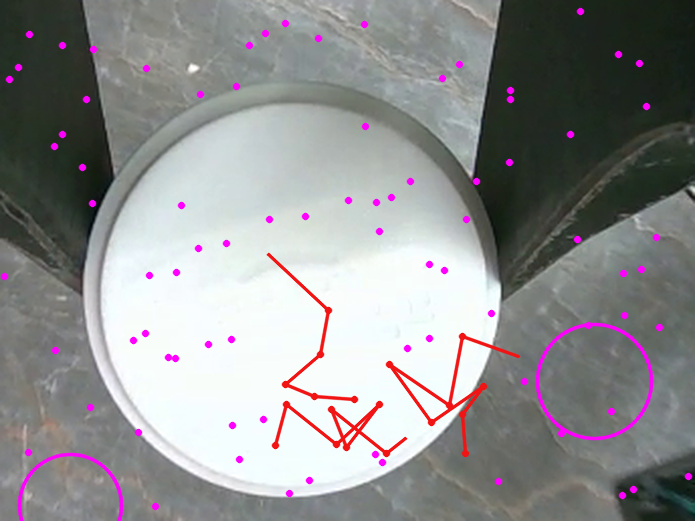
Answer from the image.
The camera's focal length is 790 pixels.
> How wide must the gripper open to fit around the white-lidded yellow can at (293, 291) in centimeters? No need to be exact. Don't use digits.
six centimetres
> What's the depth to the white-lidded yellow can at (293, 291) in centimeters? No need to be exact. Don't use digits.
twelve centimetres
